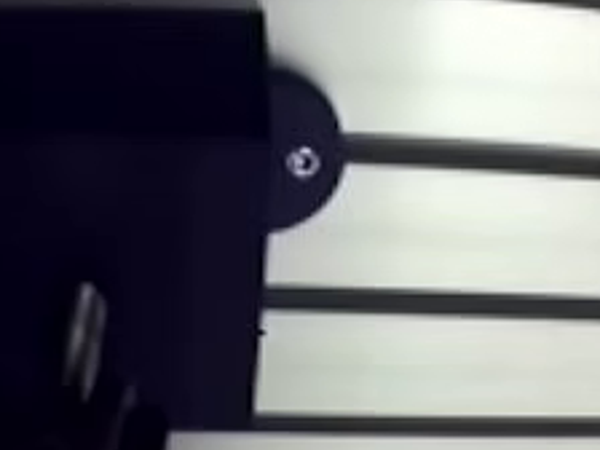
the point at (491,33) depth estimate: 0.256 m
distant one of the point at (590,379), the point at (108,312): the point at (590,379)
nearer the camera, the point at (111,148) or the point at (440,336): the point at (111,148)
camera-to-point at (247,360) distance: 0.218 m
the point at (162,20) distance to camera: 0.237 m
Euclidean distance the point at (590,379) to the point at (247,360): 0.151 m
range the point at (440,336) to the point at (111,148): 0.150 m
